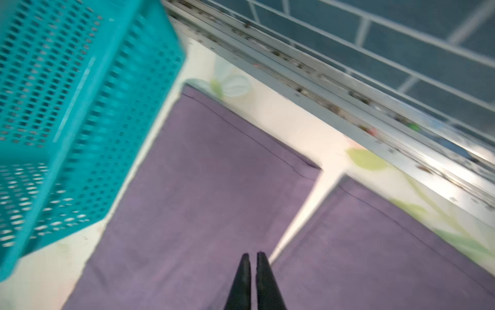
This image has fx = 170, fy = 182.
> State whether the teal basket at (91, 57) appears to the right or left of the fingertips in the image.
left
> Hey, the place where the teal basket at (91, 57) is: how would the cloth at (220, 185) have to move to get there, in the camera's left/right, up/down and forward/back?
left: 25.6 cm, up: 21.0 cm, forward: 9.4 cm
